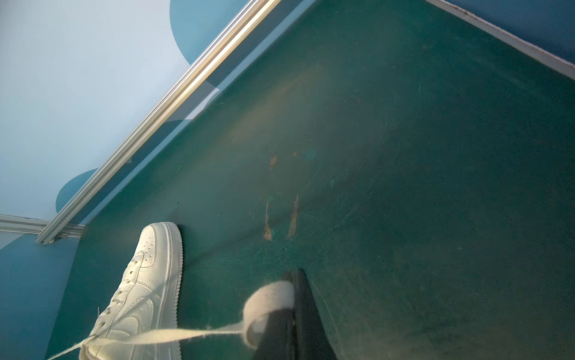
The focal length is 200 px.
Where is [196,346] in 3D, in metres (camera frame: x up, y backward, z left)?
(-0.241, -0.285, 0.131)

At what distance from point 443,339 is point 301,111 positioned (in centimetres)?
29.4

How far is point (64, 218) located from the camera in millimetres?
640

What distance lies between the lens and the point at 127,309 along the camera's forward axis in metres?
0.278

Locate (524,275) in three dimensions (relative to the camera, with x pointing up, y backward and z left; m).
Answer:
(-0.077, -0.148, -0.173)

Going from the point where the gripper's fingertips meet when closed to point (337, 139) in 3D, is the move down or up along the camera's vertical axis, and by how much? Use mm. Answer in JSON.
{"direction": "up", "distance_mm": 82}

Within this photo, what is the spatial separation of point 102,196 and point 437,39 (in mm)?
929

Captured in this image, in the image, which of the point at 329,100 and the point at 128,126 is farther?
the point at 128,126

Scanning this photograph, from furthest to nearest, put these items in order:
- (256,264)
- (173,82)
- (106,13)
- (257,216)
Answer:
(173,82), (106,13), (257,216), (256,264)

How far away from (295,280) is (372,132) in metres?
0.212

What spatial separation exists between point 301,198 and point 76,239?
938 millimetres

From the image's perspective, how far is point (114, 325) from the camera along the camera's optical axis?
26.2 cm

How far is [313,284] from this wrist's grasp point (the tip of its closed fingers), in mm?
157

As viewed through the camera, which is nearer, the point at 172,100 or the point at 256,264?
the point at 256,264

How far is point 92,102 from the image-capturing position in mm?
471

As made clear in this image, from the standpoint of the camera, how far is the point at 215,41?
0.413m

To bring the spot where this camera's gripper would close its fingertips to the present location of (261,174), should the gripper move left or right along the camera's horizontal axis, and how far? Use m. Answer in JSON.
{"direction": "left", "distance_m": 0.044}

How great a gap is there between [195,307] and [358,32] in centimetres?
48.3

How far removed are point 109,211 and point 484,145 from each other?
3.002 ft

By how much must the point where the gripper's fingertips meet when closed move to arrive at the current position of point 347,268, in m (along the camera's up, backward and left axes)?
(-0.053, -0.120, -0.063)

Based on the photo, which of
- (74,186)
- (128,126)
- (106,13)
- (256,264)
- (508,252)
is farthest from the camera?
(74,186)

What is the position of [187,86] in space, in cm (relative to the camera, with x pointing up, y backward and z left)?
(16.3, -45.1, 22.6)

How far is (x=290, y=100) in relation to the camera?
36.0 centimetres

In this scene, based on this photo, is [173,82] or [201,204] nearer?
[201,204]

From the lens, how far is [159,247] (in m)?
0.347

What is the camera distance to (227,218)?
1.122 ft

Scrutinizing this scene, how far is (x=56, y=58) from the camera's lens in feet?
1.309
